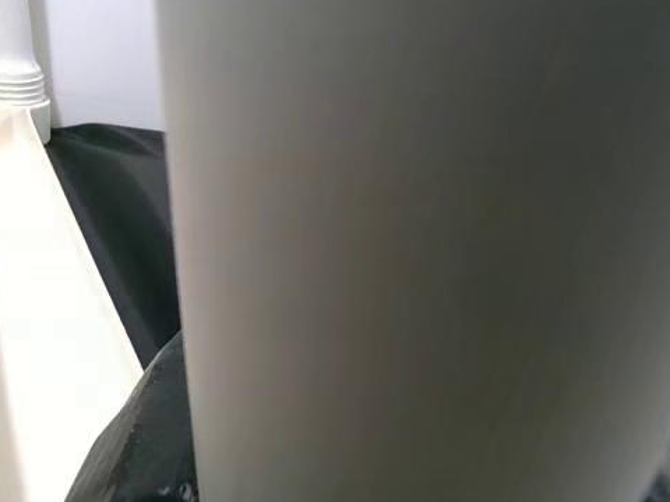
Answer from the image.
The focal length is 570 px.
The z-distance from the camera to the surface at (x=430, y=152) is 0.044m.
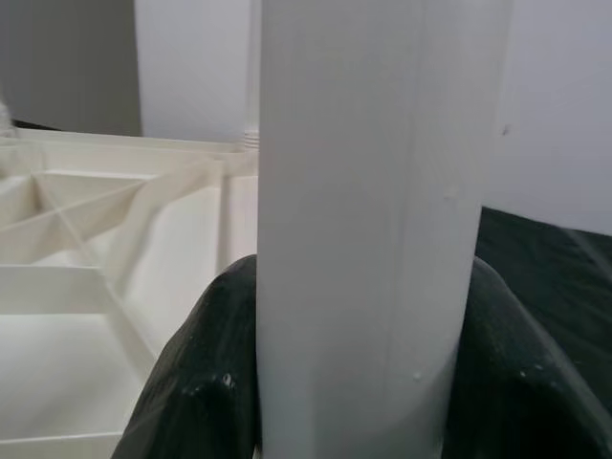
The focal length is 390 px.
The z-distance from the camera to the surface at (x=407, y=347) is 0.057m.
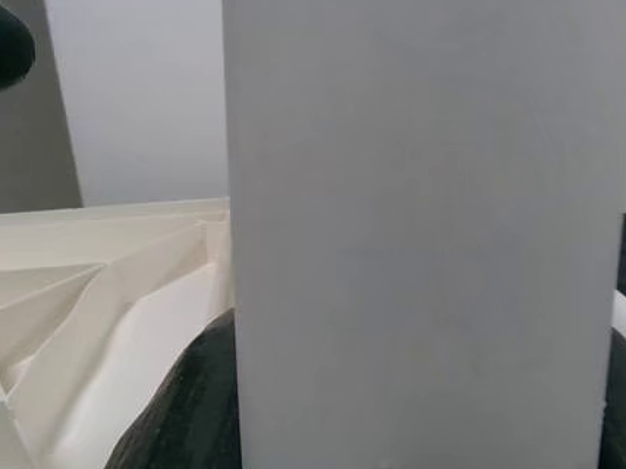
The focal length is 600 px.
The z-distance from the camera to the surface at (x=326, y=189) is 0.055m.
